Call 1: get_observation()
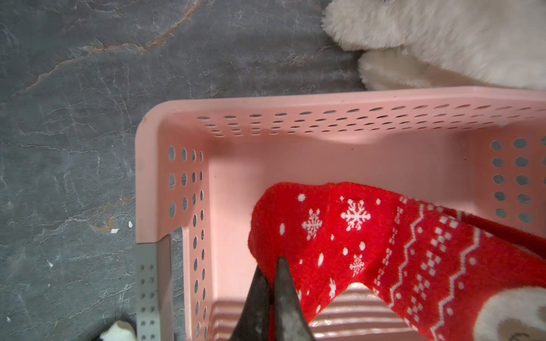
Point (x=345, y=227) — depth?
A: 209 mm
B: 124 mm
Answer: B
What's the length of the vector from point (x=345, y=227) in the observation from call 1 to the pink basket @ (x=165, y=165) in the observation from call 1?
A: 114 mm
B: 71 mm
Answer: A
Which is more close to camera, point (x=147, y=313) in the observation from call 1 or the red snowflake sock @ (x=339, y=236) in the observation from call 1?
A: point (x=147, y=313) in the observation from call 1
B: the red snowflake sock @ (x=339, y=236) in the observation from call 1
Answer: A
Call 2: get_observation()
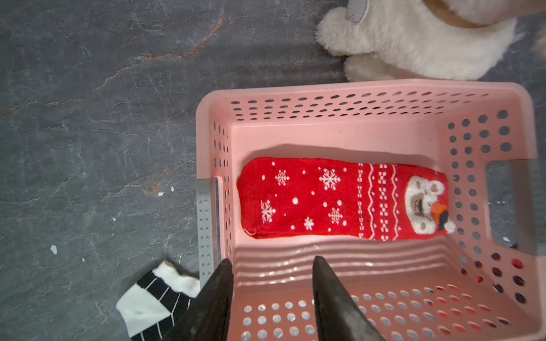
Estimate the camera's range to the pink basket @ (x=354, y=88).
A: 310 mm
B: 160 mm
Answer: B
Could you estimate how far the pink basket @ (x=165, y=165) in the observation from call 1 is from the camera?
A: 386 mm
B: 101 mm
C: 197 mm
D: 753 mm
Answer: B
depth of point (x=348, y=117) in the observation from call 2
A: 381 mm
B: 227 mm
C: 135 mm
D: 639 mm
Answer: B
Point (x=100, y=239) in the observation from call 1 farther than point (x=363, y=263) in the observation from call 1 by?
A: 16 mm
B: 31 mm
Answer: B
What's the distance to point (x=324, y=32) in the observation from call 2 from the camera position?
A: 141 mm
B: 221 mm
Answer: B
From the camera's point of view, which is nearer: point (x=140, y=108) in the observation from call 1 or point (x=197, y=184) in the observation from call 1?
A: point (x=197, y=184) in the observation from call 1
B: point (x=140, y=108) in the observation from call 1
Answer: A
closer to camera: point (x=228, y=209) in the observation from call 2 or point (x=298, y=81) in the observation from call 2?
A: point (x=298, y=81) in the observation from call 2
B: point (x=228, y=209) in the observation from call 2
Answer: B
